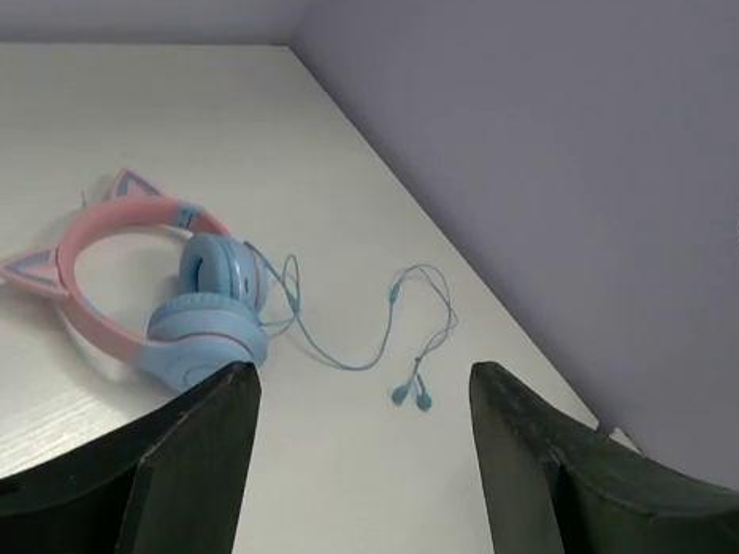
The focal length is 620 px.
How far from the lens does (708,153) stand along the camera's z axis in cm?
68.1

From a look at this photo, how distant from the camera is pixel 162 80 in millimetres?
702

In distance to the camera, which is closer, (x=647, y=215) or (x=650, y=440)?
(x=647, y=215)

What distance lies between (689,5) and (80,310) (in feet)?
2.162

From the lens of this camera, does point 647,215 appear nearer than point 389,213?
Yes

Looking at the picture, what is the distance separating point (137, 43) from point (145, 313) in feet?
1.228

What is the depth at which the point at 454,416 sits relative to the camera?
65.6 centimetres

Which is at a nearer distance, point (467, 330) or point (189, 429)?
point (189, 429)

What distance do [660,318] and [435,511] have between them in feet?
1.311

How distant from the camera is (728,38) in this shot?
64.1 cm

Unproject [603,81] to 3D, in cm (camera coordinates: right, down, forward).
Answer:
(27.2, -22.6, 72.1)

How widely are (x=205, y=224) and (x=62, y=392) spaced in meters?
0.196

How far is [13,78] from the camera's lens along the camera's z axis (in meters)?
0.577

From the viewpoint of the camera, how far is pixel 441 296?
77.7cm

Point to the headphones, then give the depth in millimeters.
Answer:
(145, 288), 524 millimeters

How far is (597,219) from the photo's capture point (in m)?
0.770

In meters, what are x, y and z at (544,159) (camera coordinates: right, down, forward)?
(0.221, -0.147, 0.783)

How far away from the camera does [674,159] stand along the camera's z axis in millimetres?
703
